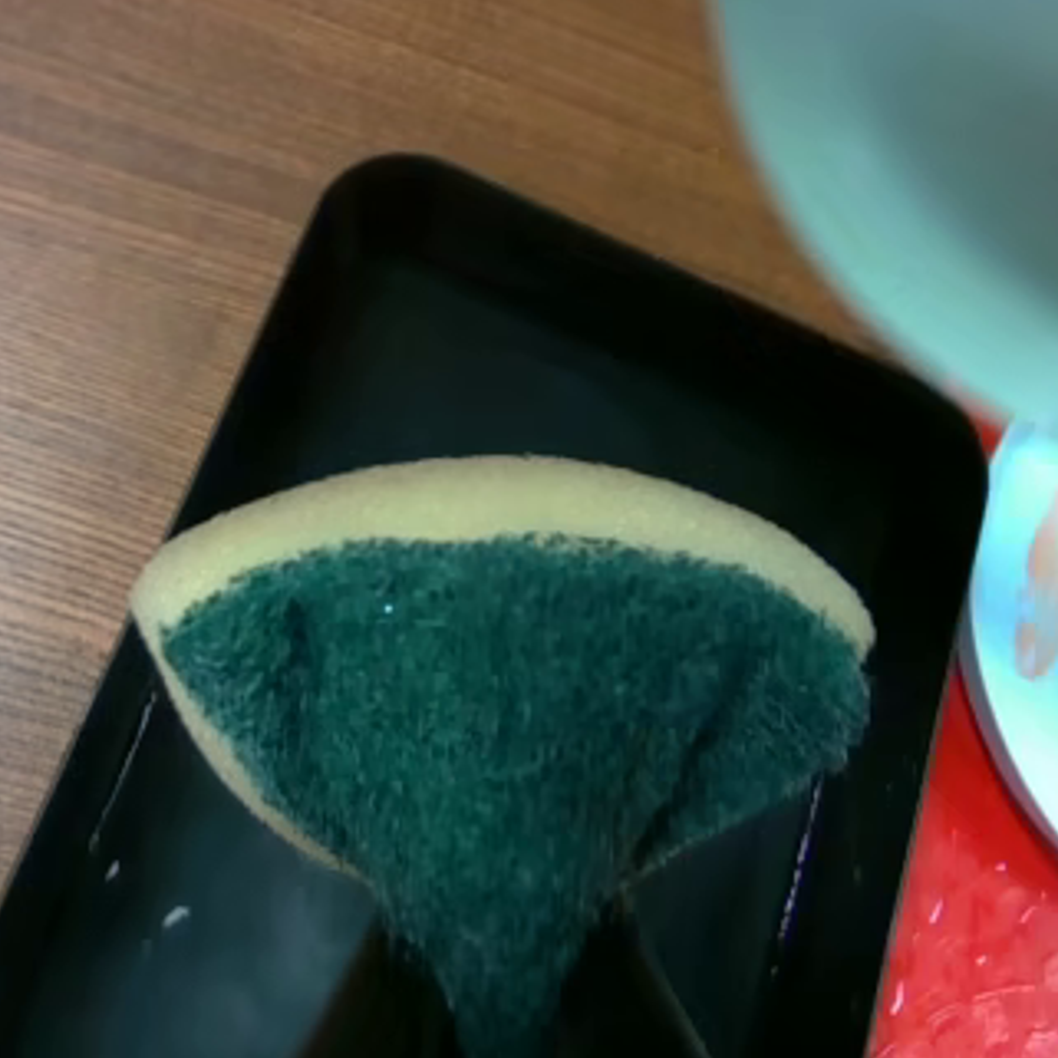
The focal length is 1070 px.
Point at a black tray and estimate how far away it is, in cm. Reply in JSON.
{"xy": [482, 331], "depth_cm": 29.8}
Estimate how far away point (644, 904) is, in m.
0.271
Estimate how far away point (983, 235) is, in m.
0.181
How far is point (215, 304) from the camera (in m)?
0.286
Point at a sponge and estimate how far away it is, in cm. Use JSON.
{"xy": [512, 657], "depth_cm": 7.6}
